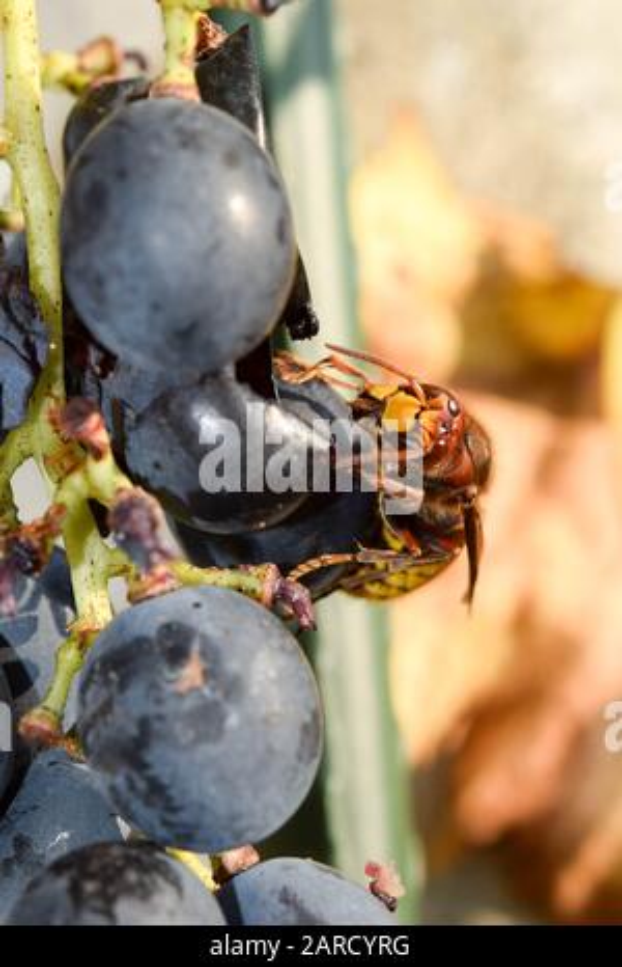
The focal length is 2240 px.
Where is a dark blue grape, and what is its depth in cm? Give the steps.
Location: (177, 237)
Edges: (154, 100), (198, 374)
Apparent span = sqrt((198 - 154)**2 + (374 - 100)**2) = 278 px
Physical span ~ 1.9 cm
Depth = focal length * physical span / apparent span = 2240 * 1.9 / 278 = 15.3 cm
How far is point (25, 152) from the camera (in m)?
0.164
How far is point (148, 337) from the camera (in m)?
0.152
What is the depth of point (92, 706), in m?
0.155
